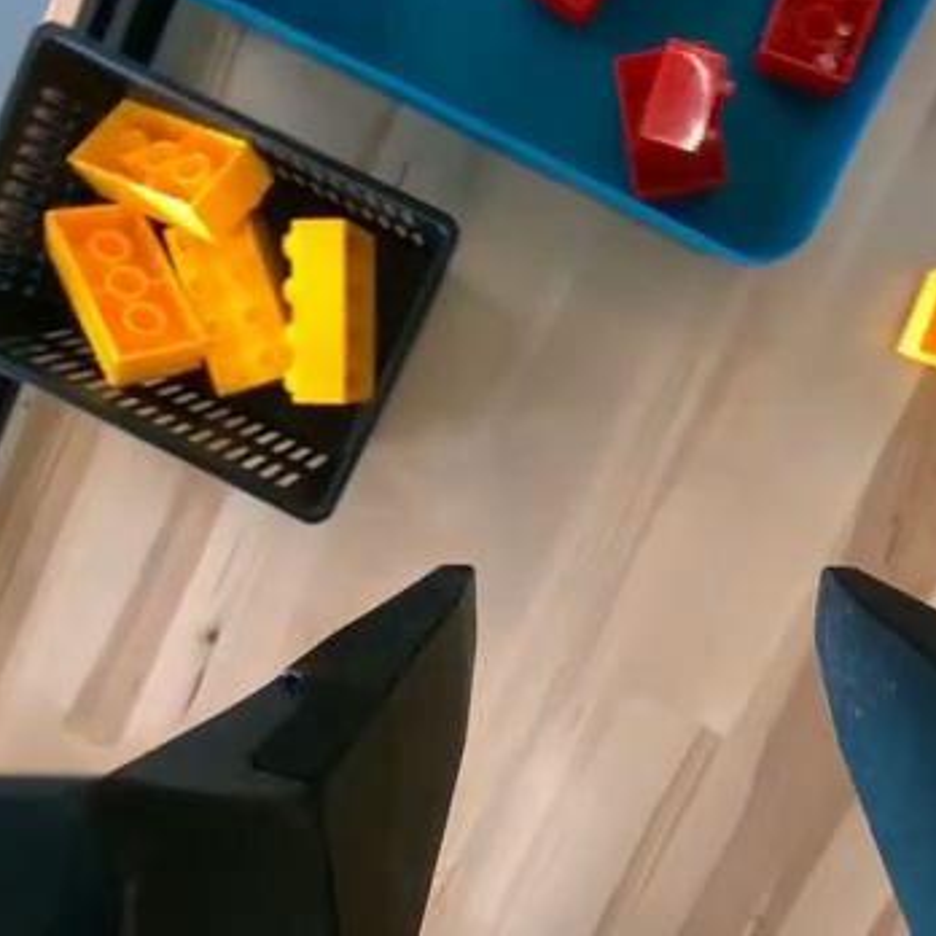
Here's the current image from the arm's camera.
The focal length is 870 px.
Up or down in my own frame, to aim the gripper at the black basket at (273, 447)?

Down.

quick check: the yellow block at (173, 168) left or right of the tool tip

Left.

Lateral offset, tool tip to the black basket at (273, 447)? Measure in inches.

Left: 5.0 in.

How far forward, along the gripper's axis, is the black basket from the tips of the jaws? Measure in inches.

Around 8.3 in.

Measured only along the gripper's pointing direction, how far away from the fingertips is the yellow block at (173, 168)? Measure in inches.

Around 8.6 in.

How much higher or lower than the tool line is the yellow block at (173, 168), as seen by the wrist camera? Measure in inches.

Up: 1.9 in.

